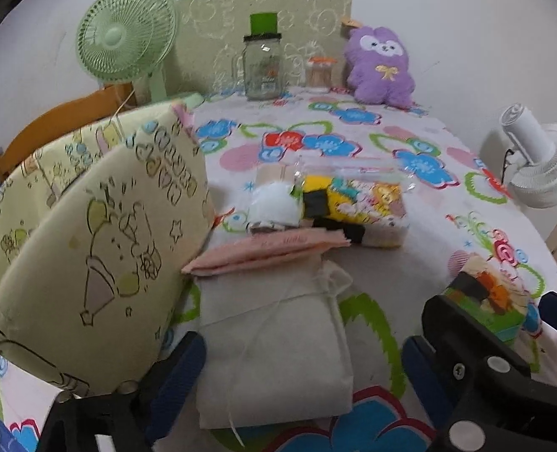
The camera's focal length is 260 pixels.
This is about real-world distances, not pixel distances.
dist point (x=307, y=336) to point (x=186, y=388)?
5.7 cm
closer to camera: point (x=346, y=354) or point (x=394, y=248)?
Point (x=346, y=354)
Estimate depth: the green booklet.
No green booklet visible
